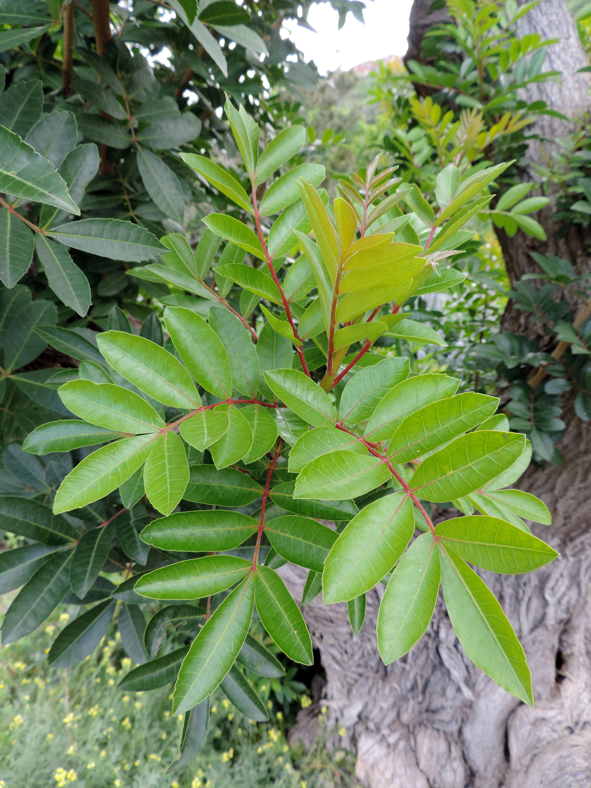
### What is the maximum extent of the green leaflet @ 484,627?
6.2 centimetres.

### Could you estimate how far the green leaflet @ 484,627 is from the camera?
17.5 centimetres.

